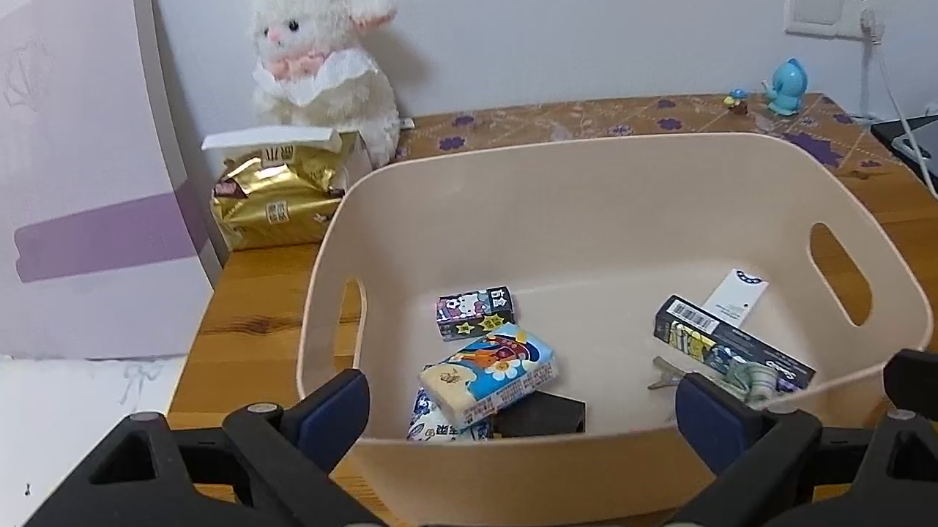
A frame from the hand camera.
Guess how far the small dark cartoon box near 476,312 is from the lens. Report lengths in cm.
It's 35.7 cm away.
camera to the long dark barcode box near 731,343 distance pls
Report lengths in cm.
Its depth is about 31.9 cm.
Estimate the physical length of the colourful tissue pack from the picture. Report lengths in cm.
Roughly 6.8 cm.
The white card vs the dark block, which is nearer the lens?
The dark block sits closer.
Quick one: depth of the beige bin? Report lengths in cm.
Close to 36.5 cm.
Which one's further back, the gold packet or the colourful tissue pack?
The gold packet sits farther back.
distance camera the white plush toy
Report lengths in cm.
48.4 cm.
